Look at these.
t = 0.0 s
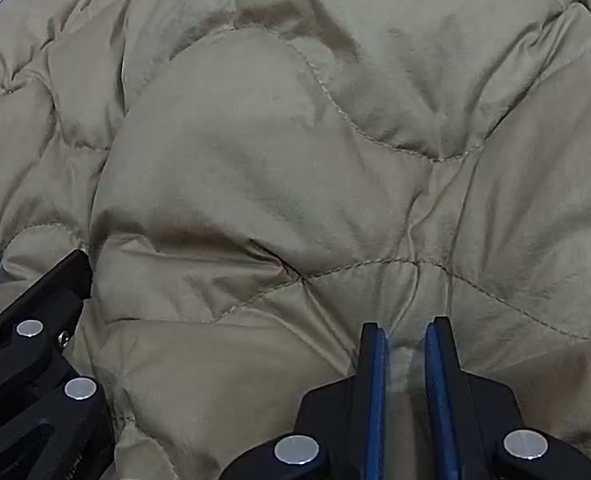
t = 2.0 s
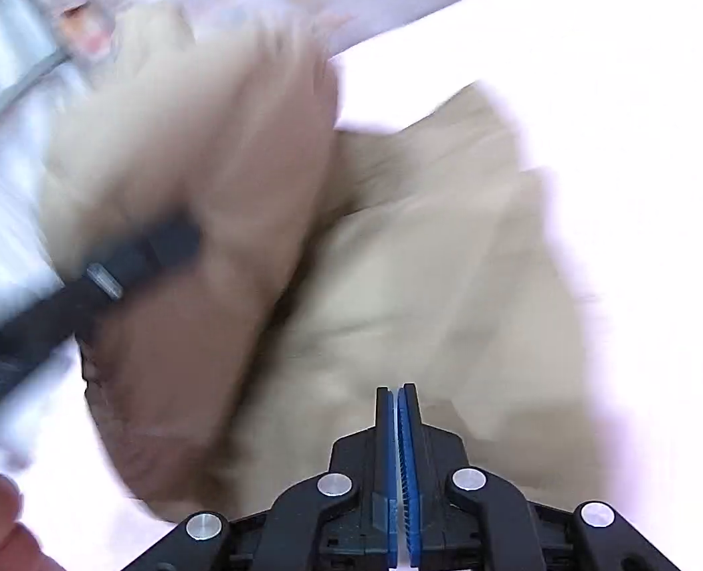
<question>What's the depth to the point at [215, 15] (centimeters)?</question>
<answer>63.0</answer>
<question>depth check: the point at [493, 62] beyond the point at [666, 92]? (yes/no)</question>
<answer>yes</answer>
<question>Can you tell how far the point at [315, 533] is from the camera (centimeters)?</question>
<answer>6.4</answer>
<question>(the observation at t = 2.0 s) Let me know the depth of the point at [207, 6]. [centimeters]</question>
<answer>61.1</answer>
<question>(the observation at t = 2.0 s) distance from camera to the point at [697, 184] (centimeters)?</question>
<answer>18.5</answer>
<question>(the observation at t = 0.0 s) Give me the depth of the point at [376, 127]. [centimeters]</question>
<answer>13.5</answer>
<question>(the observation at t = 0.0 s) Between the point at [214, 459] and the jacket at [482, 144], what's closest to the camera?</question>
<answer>point at [214, 459]</answer>
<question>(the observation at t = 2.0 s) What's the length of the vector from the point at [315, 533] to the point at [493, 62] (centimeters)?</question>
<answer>47.6</answer>
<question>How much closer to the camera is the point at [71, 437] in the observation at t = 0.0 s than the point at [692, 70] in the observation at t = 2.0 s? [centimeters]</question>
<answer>13.8</answer>
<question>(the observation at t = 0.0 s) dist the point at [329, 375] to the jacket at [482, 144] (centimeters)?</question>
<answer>7.2</answer>
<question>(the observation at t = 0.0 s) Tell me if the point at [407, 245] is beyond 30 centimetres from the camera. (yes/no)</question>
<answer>no</answer>
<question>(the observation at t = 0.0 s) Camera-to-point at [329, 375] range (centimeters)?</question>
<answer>11.5</answer>
